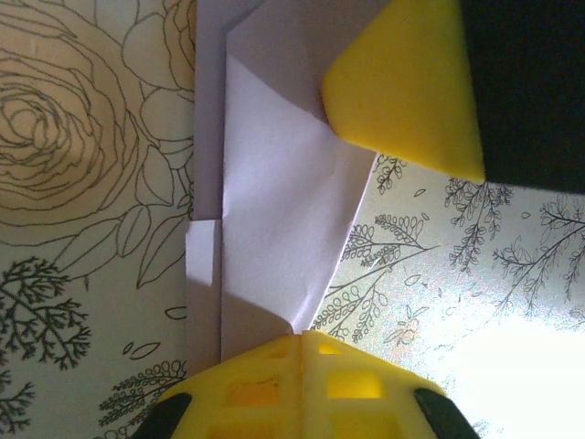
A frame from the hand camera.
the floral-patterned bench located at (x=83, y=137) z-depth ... 0.067 meters
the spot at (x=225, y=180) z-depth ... 0.079 meters
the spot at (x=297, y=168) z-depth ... 0.086 meters
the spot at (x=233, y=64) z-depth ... 0.076 meters
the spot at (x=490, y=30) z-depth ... 0.051 meters
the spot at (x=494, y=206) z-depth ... 0.127 meters
